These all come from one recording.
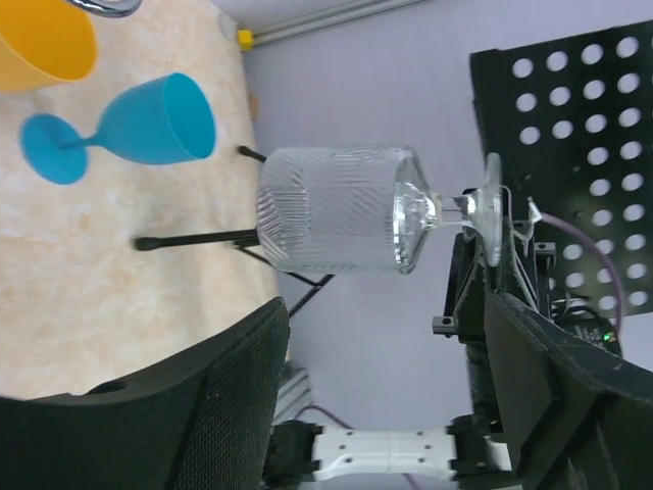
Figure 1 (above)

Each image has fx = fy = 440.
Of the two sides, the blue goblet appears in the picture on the left.
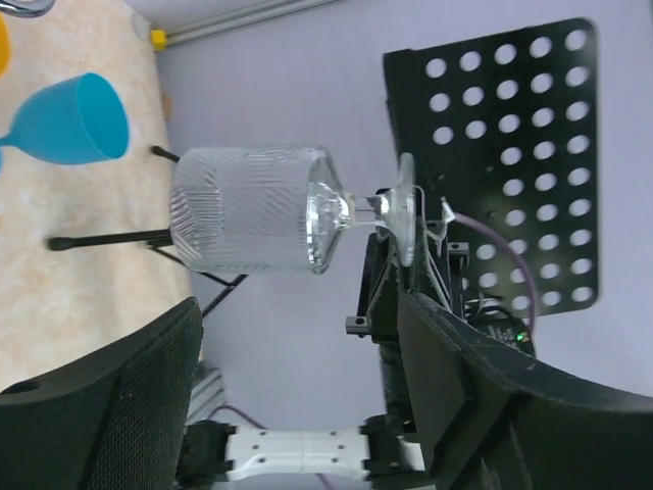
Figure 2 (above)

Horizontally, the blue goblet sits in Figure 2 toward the left.
